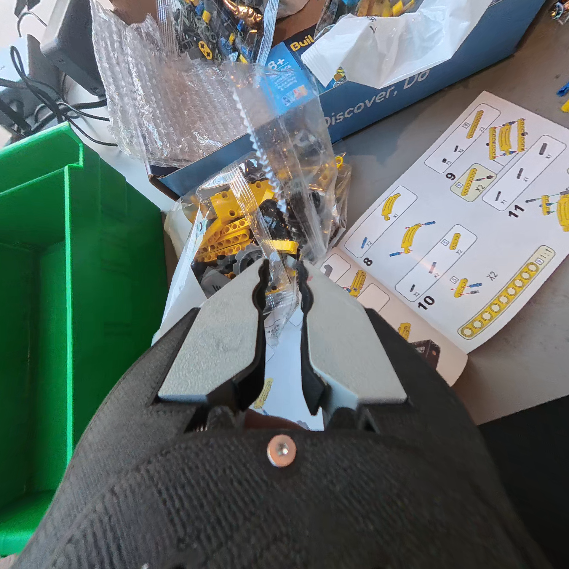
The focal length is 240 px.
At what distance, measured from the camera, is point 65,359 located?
10.22 inches

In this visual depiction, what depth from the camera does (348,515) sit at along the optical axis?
0.136 ft

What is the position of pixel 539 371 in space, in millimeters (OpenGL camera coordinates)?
(177, -61, -166)

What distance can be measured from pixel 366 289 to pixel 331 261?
3.7 centimetres

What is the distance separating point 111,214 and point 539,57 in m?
0.37

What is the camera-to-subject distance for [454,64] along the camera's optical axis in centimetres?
18.9

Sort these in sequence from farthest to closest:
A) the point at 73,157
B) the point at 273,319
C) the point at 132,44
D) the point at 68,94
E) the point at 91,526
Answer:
the point at 68,94
the point at 132,44
the point at 73,157
the point at 273,319
the point at 91,526

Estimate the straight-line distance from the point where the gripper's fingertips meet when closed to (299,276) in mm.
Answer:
33

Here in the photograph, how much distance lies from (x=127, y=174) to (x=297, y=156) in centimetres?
24.6

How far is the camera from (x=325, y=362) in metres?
0.07

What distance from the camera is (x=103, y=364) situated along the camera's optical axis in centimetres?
15.3

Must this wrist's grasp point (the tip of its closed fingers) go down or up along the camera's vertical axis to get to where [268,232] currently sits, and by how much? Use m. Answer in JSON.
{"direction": "up", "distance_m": 0.021}

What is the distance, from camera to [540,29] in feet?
0.66

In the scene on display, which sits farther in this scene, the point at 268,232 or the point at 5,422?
the point at 5,422

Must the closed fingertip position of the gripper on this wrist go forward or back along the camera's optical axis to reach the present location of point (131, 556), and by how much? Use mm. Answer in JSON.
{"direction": "back", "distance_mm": 115}

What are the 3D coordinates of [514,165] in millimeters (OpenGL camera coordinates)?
(181, 94, -188)

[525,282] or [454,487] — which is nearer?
[454,487]

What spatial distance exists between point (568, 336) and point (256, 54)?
1.180 feet

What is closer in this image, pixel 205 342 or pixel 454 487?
pixel 454 487

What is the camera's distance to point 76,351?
0.446 feet

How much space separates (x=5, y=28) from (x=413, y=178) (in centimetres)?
70.5

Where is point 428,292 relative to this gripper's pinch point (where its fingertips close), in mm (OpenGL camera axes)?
(109, -21, -29)

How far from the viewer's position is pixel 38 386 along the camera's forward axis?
26.1 centimetres

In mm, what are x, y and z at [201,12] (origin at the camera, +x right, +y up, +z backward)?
(-81, 266, -234)

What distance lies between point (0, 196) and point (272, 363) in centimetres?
28.0

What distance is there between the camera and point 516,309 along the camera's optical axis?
0.16m

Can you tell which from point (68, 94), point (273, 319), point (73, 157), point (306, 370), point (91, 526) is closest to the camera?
point (91, 526)
